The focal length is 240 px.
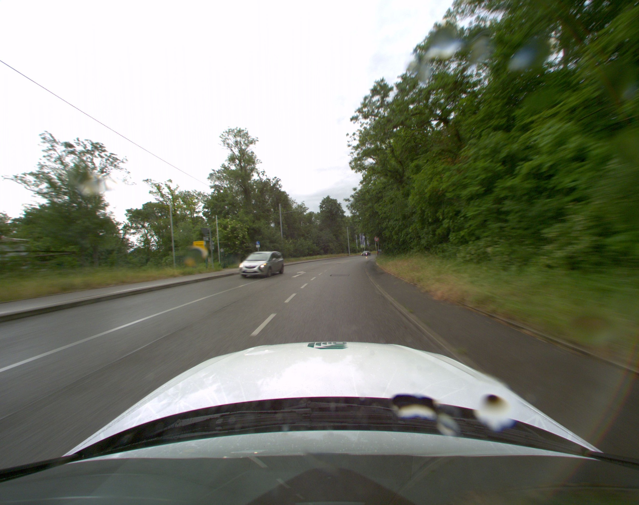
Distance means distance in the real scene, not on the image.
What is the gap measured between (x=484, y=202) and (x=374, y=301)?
4.26 metres

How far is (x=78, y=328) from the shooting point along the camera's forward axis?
495 cm

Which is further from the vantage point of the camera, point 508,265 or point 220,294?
point 220,294

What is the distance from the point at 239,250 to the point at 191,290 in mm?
21029

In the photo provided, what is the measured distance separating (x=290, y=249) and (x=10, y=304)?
1431 inches

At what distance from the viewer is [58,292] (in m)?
9.17

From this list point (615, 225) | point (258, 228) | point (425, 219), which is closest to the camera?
point (615, 225)

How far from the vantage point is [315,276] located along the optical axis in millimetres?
14788

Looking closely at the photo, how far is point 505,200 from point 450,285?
2.72 metres

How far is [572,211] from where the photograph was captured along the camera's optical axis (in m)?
4.74

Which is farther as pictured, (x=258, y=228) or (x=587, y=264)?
(x=258, y=228)

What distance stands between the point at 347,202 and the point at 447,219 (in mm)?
13645

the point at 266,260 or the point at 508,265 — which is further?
the point at 266,260

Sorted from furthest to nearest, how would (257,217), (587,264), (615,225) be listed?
(257,217)
(587,264)
(615,225)

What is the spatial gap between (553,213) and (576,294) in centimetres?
315

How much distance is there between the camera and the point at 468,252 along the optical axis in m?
8.37

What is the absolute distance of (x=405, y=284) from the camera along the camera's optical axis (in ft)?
31.1

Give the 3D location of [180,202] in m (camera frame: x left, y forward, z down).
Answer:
(30.60, 50.99, -10.14)

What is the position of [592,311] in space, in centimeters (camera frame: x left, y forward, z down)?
(-344, 306, 77)

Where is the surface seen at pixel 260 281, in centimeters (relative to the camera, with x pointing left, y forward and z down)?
(338, 1272, 159)

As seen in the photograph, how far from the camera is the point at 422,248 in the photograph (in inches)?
585

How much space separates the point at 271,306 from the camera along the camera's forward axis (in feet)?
22.5

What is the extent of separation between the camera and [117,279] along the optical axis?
471 inches
